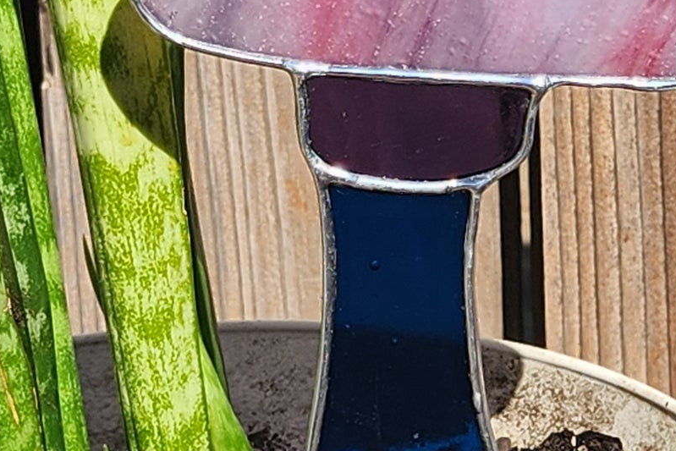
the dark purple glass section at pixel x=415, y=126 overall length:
4 cm
